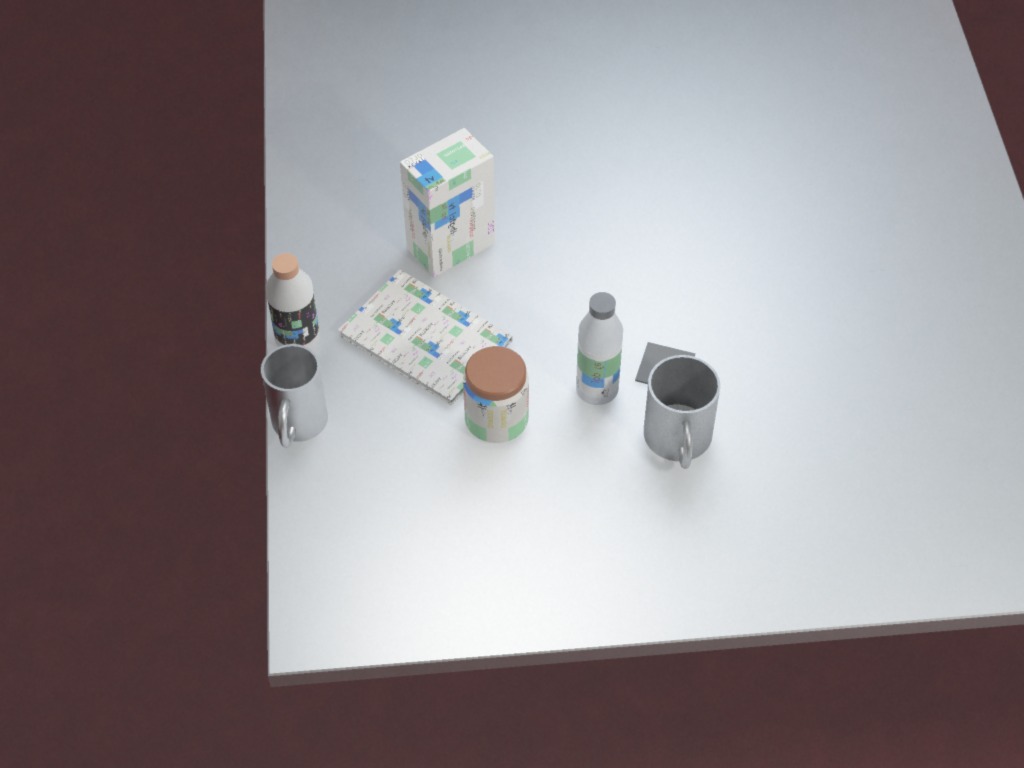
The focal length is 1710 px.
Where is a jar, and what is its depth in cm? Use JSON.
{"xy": [496, 394], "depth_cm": 191.7}
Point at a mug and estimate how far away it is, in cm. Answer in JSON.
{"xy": [299, 404], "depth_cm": 194.0}
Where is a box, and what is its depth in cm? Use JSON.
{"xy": [448, 201], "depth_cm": 205.4}
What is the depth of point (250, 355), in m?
3.244
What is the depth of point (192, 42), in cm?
375.5
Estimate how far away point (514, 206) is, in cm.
221.5
